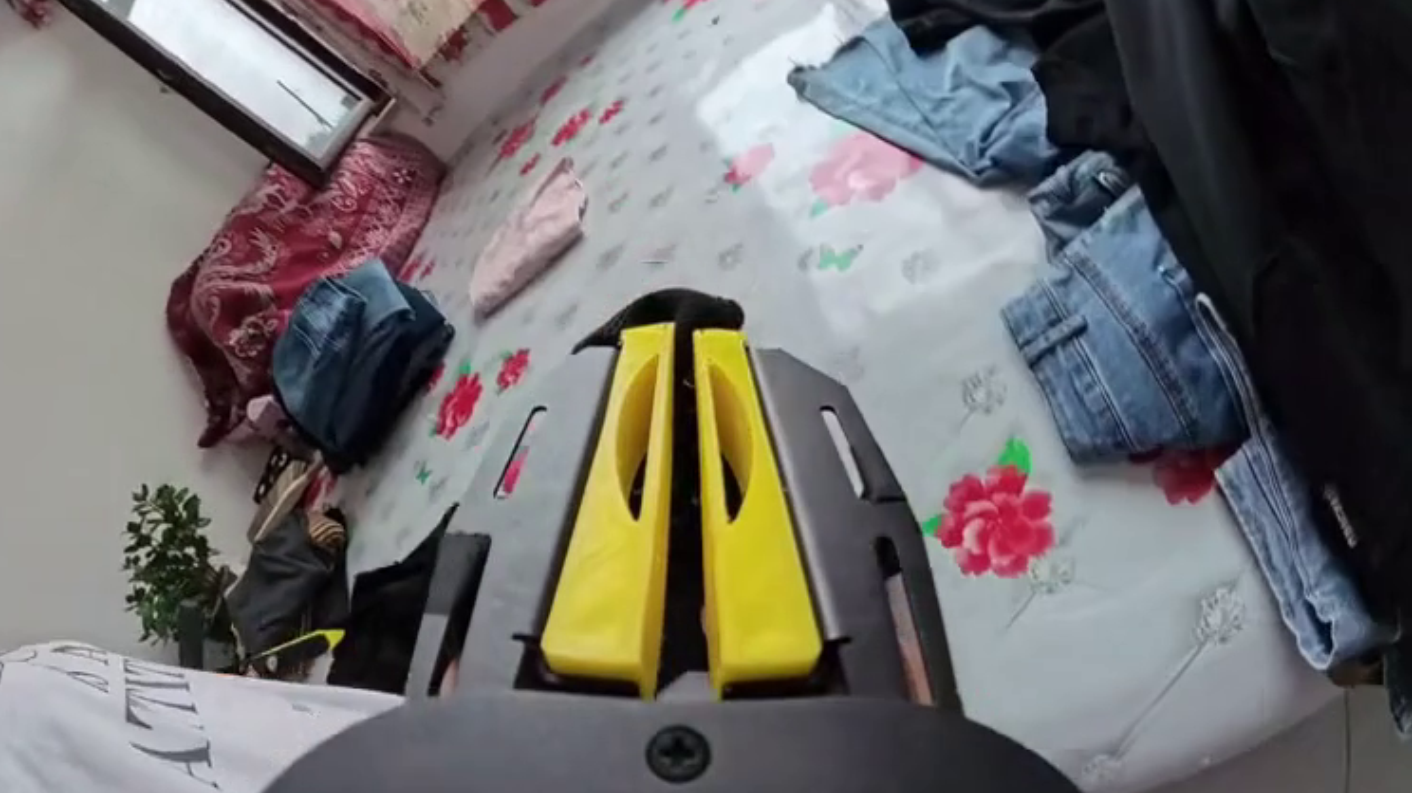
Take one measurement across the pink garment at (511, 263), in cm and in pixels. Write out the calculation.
Real size ≈ 31.7 cm
Endpoints: (473, 306), (582, 185)
Apparent size = √((582 − 473)² + (306 − 185)²) = 163 px
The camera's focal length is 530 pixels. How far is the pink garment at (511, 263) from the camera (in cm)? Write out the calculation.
Depth = focal length × real size ÷ apparent size = 530 × 31.7 ÷ 163 = 103.1 cm
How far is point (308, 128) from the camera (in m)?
1.696
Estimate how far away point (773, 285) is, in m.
0.558
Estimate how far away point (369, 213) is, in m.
1.747
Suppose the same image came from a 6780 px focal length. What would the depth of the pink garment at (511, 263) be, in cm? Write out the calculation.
Depth = focal length × real size ÷ apparent size = 6780 × 31.7 ÷ 163 = 1318.6 cm
